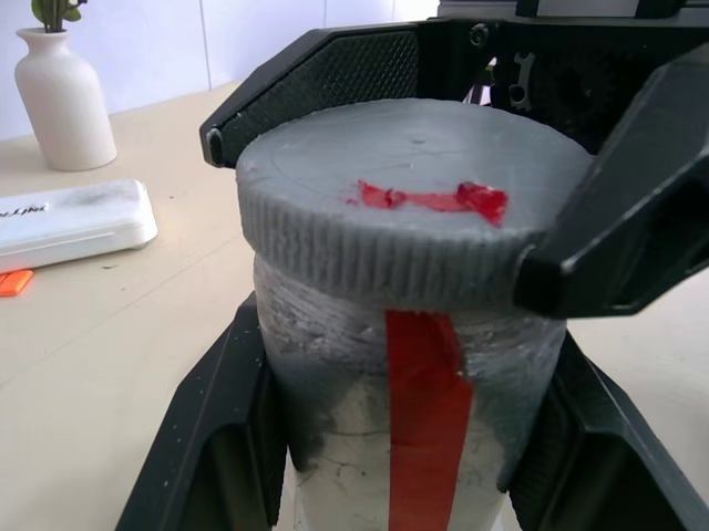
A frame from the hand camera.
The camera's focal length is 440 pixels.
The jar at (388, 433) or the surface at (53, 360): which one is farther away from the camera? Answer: the surface at (53, 360)
